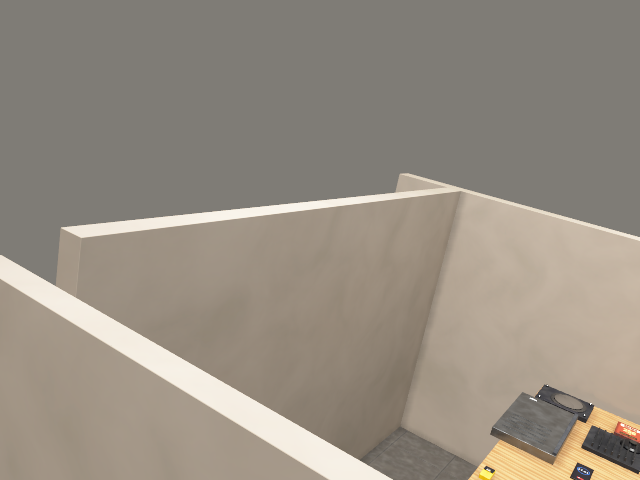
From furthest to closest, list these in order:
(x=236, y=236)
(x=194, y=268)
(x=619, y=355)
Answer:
1. (x=619, y=355)
2. (x=236, y=236)
3. (x=194, y=268)

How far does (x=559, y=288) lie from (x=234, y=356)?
2121mm

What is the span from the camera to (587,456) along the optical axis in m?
2.863

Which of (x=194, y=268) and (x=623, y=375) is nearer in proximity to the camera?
(x=194, y=268)

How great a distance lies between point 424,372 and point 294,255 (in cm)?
201.5

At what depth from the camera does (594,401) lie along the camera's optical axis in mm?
3468

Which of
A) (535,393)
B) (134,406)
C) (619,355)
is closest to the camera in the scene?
(134,406)

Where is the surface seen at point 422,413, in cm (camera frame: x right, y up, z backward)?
(69.7, -117.9, -409.4)

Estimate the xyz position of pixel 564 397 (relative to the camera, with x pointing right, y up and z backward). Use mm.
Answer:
(1359, -875, -3347)

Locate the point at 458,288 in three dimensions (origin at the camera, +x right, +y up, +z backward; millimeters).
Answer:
(885, -310, -3850)

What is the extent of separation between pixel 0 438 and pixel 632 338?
315.4 centimetres

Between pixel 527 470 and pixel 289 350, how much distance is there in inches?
46.29

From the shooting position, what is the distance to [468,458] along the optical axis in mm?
3944

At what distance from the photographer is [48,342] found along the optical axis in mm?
1138

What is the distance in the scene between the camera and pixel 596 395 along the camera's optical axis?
3.459 meters

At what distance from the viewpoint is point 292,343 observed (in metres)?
2.602

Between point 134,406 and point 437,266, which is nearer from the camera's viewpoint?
point 134,406

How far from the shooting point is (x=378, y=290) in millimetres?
3185

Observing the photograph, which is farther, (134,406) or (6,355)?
(6,355)

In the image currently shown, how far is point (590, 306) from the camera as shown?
342.3 centimetres

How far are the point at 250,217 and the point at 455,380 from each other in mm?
2377

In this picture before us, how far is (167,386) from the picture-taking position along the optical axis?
96.3 cm

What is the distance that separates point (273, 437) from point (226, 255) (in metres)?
1.226
